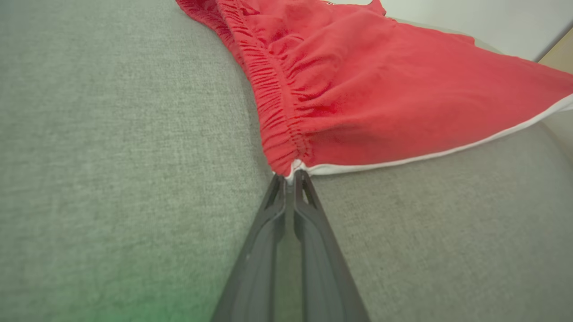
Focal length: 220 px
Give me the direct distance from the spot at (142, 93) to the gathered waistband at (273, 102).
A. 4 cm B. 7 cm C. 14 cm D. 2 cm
B. 7 cm
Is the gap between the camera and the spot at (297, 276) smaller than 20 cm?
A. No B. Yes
B. Yes
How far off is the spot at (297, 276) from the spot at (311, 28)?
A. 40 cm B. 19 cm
B. 19 cm
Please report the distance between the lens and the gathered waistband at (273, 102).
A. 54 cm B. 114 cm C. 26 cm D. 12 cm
D. 12 cm
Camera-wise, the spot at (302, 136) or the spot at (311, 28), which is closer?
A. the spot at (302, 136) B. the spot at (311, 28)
A. the spot at (302, 136)
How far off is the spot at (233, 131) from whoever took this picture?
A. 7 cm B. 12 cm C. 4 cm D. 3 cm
B. 12 cm
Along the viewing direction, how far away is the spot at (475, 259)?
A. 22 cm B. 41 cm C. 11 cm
C. 11 cm
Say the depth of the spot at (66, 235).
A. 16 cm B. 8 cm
B. 8 cm
